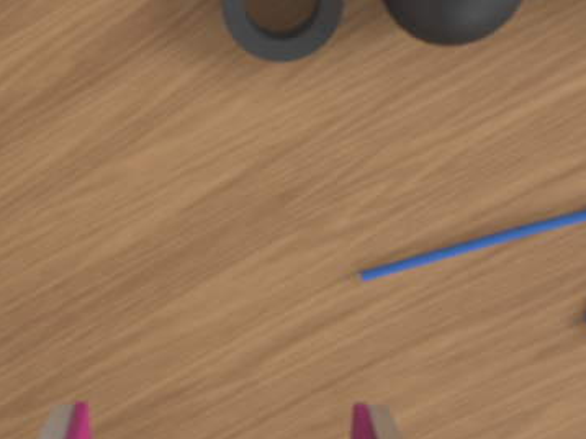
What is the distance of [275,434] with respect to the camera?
421 mm

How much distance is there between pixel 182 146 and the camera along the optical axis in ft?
1.11

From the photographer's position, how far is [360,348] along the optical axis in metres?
0.40

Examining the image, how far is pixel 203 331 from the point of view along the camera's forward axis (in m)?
0.39

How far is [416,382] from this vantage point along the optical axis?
0.41 metres

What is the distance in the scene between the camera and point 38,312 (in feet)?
1.23

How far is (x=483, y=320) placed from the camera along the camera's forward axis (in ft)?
1.29

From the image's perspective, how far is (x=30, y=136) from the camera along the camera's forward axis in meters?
0.33

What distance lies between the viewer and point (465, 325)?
0.39 m
